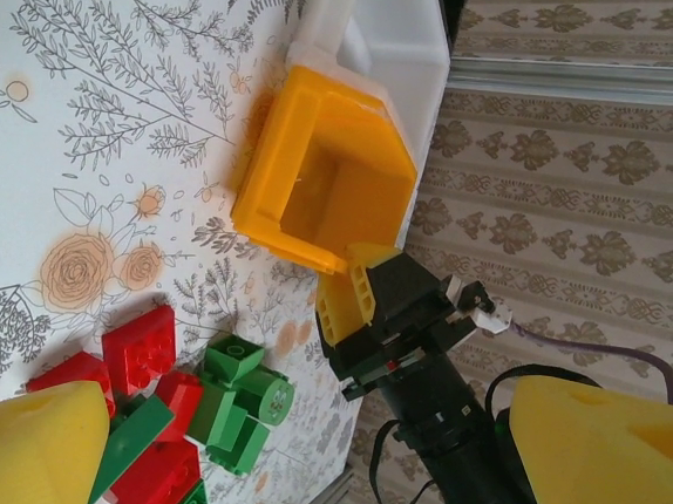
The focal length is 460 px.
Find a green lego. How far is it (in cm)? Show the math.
Location: (239, 462)
Endpoints: (221, 465), (268, 430)
Size in pixels = sqrt((268 - 221)^2 + (465 - 430)^2) = 59 px
True size ≈ 4.6 cm
Distance = focal length * true size / size in pixels = 460 * 4.6 / 59 = 35.9 cm
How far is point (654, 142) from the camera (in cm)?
66.7
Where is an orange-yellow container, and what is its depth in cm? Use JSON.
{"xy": [330, 178], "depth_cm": 44.1}
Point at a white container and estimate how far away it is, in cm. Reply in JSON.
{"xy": [372, 25], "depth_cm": 42.5}
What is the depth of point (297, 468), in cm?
56.2
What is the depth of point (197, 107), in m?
0.272
